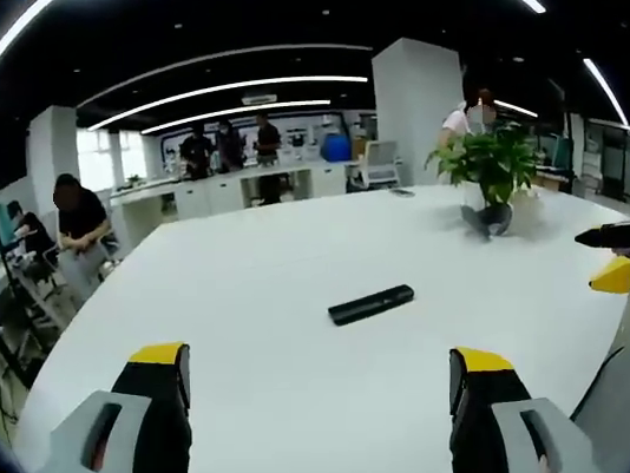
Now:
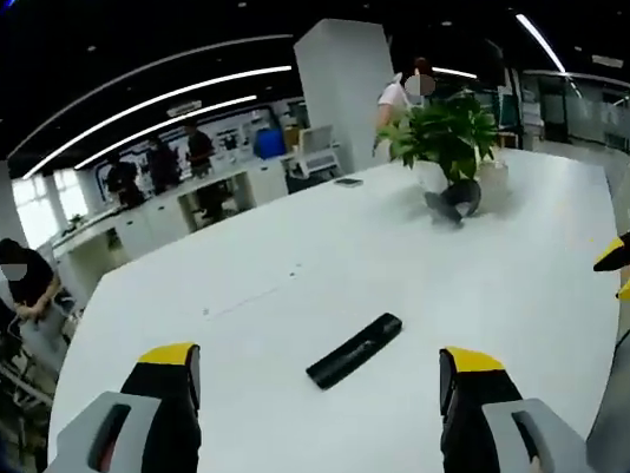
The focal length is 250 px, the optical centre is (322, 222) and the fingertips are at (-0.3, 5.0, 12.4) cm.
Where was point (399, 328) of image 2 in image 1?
[411, 297]
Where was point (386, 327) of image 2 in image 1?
[400, 294]
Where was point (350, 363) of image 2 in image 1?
[365, 312]
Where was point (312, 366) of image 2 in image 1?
[332, 307]
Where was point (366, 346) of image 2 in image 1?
[382, 303]
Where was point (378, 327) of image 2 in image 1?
[394, 292]
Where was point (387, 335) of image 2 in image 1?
[400, 300]
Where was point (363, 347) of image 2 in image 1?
[379, 303]
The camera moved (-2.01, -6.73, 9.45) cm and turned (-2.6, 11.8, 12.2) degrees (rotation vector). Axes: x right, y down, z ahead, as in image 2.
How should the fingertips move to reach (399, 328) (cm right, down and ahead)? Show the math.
Same point in image 1: (411, 297)
Lens distortion: too large to triangulate
Depth by eye ≈ 32.4 cm
Right of the camera ≈ 11.0 cm
Down from the camera ≈ 15.1 cm
From the fingertips = (right, down, depth) − fingertips = (11.0, 15.1, 32.4) − (-0.3, 5.0, 12.4) = (11.3, 10.1, 20.0) cm
Between the fingers? no
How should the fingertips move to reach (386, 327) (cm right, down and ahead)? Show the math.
Same point in image 1: (400, 294)
Lens distortion: too large to triangulate
Depth by eye ≈ 32.3 cm
Right of the camera ≈ 9.0 cm
Down from the camera ≈ 14.7 cm
From the fingertips = (right, down, depth) − fingertips = (9.0, 14.7, 32.3) − (-0.3, 5.0, 12.4) = (9.3, 9.7, 19.9) cm
Between the fingers? no
